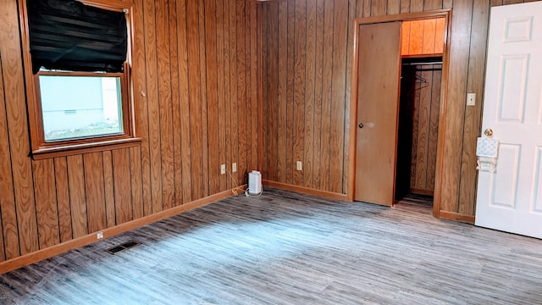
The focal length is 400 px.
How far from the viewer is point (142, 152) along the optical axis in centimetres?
374

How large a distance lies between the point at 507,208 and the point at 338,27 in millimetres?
2505

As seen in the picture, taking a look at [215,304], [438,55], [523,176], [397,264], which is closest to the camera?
[215,304]

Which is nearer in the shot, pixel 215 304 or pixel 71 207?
pixel 215 304

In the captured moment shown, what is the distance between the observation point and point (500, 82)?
138 inches

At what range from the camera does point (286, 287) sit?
2.61 meters

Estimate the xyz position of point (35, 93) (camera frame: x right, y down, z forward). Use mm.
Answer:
(-1738, -434, 2922)

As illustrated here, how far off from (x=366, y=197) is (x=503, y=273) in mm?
1858

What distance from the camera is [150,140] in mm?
3797

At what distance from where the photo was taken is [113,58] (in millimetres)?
3393

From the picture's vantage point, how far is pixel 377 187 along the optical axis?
446cm

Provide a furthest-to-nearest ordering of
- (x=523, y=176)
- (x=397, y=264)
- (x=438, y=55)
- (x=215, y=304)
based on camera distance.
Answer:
(x=438, y=55) → (x=523, y=176) → (x=397, y=264) → (x=215, y=304)

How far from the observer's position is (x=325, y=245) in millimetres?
3322

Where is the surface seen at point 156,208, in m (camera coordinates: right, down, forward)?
(-1.14, 0.56, 3.94)

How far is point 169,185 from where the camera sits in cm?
405

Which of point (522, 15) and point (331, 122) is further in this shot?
point (331, 122)

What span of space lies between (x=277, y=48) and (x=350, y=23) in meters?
0.99

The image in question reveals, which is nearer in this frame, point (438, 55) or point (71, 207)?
point (71, 207)

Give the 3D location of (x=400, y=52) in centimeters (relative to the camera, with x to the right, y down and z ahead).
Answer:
(134, -103, 411)

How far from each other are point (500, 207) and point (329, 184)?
1815 mm

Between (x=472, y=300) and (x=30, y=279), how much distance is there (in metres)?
2.93

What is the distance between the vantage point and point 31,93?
9.46 ft

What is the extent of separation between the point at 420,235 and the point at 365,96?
1642 mm
